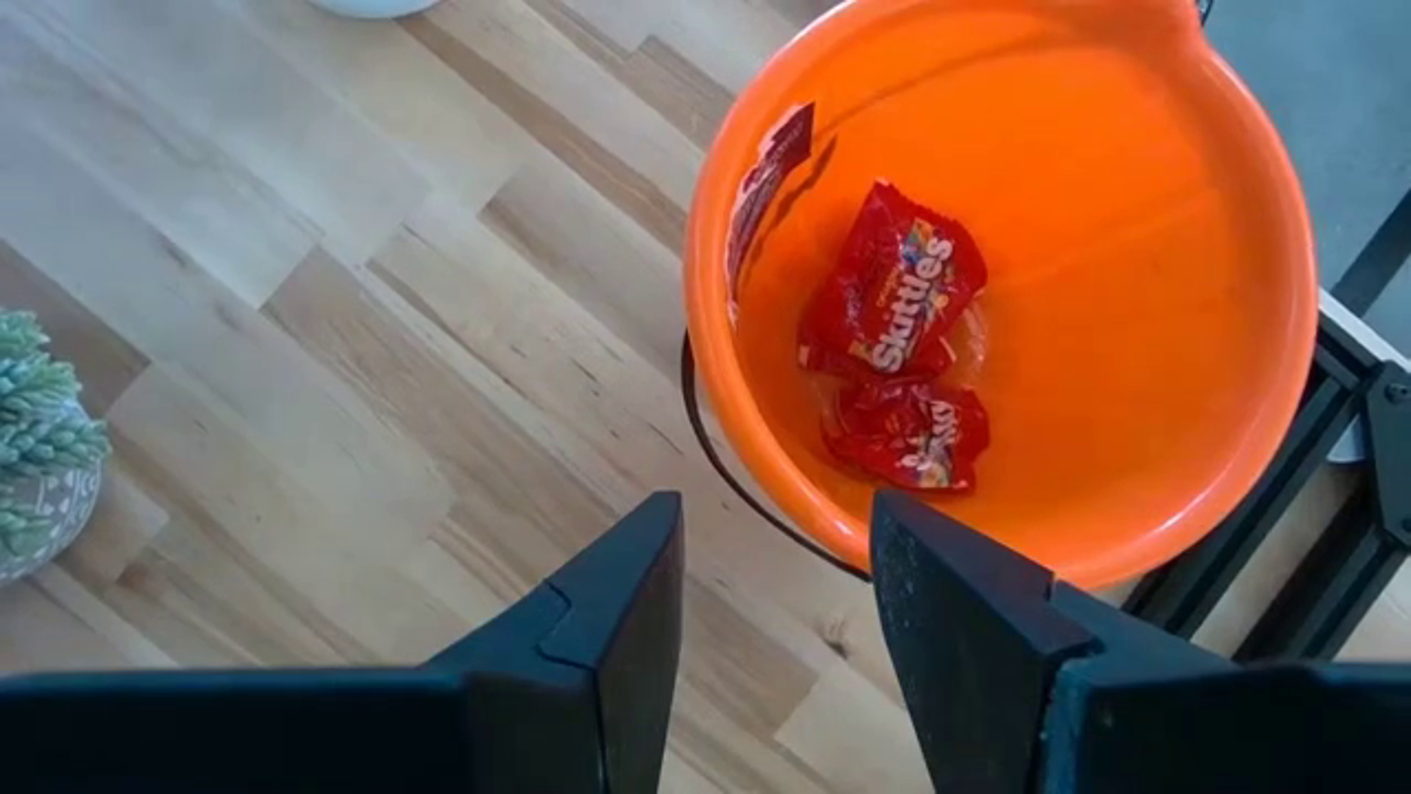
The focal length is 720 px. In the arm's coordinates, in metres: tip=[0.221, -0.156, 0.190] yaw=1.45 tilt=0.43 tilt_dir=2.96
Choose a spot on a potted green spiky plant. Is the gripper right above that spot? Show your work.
Potted green spiky plant: at (56, 448)
Going straight down, the gripper lands at: (755, 491)
Offset right in the image ≈ -0.229 m
Offset up in the image ≈ 0.010 m
Image right, in the arm's axes = (cos(yaw), sin(yaw)) = (cos(1.45), sin(1.45)) = (0.121, 0.993)
Image up, in the arm's axes = (-sin(yaw), cos(yaw)) = (-0.993, 0.121)
Move = offset right · image right + offset up · image up = -0.229 · (0.121, 0.993) + 0.010 · (-0.993, 0.121) = (-0.038, -0.226) m
New position = tip + move = (0.221, -0.156) + (-0.038, -0.226) = (0.183, -0.382) m
Distance to move = √((-0.038)² + (-0.226)²) = 0.229 m
Lined up (within 0.02 m)? 0.229 ≥ 0.02, so no
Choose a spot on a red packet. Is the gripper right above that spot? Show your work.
Red packet: at (909, 428)
Going straight down, the gripper lands at: (755, 491)
Offset right in the image ≈ 0.068 m
Offset up in the image ≈ 0.018 m
Image right, in the arm's axes = (cos(yaw), sin(yaw)) = (cos(1.45), sin(1.45)) = (0.121, 0.993)
Image up, in the arm's axes = (-sin(yaw), cos(yaw)) = (-0.993, 0.121)
Move = offset right · image right + offset up · image up = 0.068 · (0.121, 0.993) + 0.018 · (-0.993, 0.121) = (-0.010, 0.070) m
New position = tip + move = (0.221, -0.156) + (-0.010, 0.070) = (0.211, -0.086) m
Distance to move = √((-0.010)² + 0.070²) = 0.071 m
Lined up (within 0.02 m)? 0.071 ≥ 0.02, so no
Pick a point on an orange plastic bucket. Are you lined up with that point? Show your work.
Orange plastic bucket: at (1054, 117)
Going straight down, the gripper lands at: (755, 491)
Offset right in the image ≈ 0.097 m
Offset up in the image ≈ 0.115 m
Image right, in the arm's axes = (cos(yaw), sin(yaw)) = (cos(1.45), sin(1.45)) = (0.121, 0.993)
Image up, in the arm's axes = (-sin(yaw), cos(yaw)) = (-0.993, 0.121)
Move = offset right · image right + offset up · image up = 0.097 · (0.121, 0.993) + 0.115 · (-0.993, 0.121) = (-0.102, 0.110) m
New position = tip + move = (0.221, -0.156) + (-0.102, 0.110) = (0.119, -0.046) m
Distance to move = √((-0.102)² + 0.110²) = 0.150 m
Lined up (within 0.02 m)? 0.150 ≥ 0.02, so no
